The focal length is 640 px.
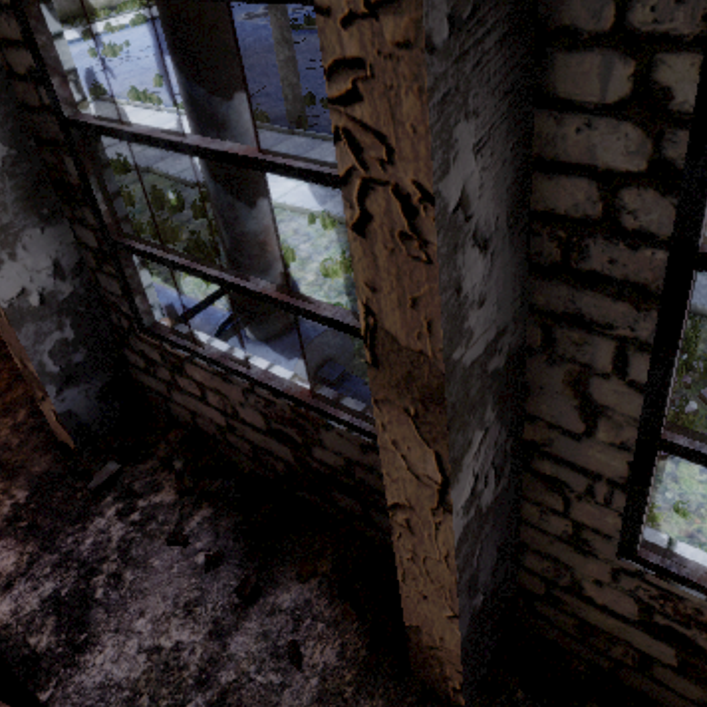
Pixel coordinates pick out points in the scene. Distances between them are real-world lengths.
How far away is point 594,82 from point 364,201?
99cm

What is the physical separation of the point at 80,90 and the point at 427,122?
408 centimetres

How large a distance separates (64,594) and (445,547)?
12.6 feet

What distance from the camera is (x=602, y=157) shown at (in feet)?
7.91

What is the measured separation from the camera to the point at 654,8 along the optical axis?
1.98 m

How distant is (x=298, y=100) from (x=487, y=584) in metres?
13.6

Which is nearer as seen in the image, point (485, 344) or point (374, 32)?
point (374, 32)

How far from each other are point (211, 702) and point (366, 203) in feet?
13.4

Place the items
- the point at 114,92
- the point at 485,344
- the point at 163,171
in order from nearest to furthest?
the point at 485,344, the point at 163,171, the point at 114,92

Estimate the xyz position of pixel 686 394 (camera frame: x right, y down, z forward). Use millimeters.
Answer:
(3756, 427, 7072)

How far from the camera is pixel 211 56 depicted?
5.01 m

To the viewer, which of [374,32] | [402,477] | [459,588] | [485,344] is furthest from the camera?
[459,588]

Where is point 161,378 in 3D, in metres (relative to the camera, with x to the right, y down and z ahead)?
(-1.88, 0.20, 6.49)

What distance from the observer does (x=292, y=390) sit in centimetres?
519

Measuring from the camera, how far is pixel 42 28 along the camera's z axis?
14.6ft

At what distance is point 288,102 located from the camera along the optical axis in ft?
49.3

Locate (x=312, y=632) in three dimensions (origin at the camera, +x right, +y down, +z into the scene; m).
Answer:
(-0.29, 2.05, 5.10)

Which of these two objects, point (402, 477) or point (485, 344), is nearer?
point (485, 344)

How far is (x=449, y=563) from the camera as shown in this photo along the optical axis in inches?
133

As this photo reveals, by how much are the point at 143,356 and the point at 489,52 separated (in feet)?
17.0

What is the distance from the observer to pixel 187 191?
13.0 metres

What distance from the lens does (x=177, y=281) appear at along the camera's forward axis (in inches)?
405

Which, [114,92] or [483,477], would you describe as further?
[114,92]
